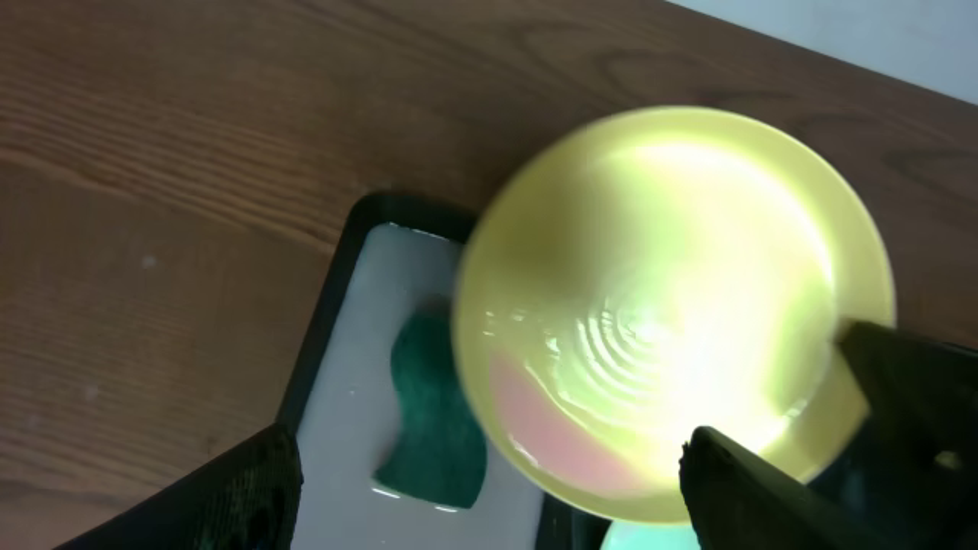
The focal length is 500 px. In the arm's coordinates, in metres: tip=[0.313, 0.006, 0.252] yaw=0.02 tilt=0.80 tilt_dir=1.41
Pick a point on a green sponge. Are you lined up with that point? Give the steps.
Green sponge: at (433, 471)
Going straight down, the gripper lands at: (425, 444)
Error right in the picture ≈ 0.006 m
Error up in the picture ≈ -0.016 m
Picture right, in the arm's axes = (cos(yaw), sin(yaw)) = (cos(0.02), sin(0.02)) = (1.000, 0.020)
Picture up, in the arm's axes = (-sin(yaw), cos(yaw)) = (-0.020, 1.000)
Move = error right × picture right + error up × picture up = 0.006 × (1.000, 0.020) + (-0.016) × (-0.020, 1.000) = (0.006, -0.016) m
Target = tip + move = (0.313, 0.006) + (0.006, -0.016) = (0.319, -0.010) m
Length of the move = √(0.006² + (-0.016)²) = 0.017 m
Lined up (within 0.02 m)? 0.017 < 0.02, so yes
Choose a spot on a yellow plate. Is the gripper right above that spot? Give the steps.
Yellow plate: at (674, 260)
Going straight down, the gripper lands at: (425, 444)
Error right in the picture ≈ 0.101 m
Error up in the picture ≈ 0.079 m
Picture right, in the arm's axes = (cos(yaw), sin(yaw)) = (cos(0.02), sin(0.02)) = (1.000, 0.020)
Picture up, in the arm's axes = (-sin(yaw), cos(yaw)) = (-0.020, 1.000)
Move = error right × picture right + error up × picture up = 0.101 × (1.000, 0.020) + 0.079 × (-0.020, 1.000) = (0.099, 0.081) m
Target = tip + move = (0.313, 0.006) + (0.099, 0.081) = (0.412, 0.087) m
Length of the move = √(0.099² + 0.081²) = 0.128 m
Lined up (within 0.02 m)? 0.128 ≥ 0.02, so no
